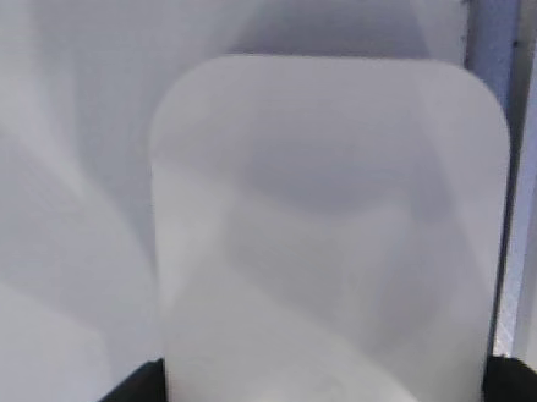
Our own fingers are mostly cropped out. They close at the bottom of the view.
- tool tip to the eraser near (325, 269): 3.2 centimetres
